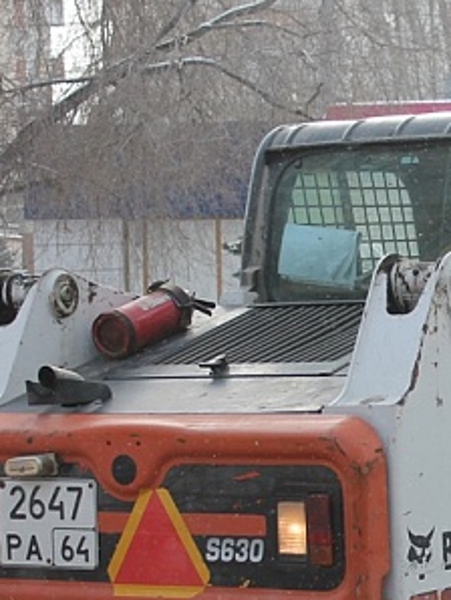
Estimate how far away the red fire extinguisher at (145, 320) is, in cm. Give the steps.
Edge pixels: (103, 357), (205, 300)
True size ≈ 33.2 cm
Size in the image = sqrt((205 - 103)^2 + (357 - 300)^2) = 117 px
Focal length ≈ 2010 px
Distance from the camera = focal length * true size / size in the image = 2010 * 33.2 / 117 = 570.4 cm
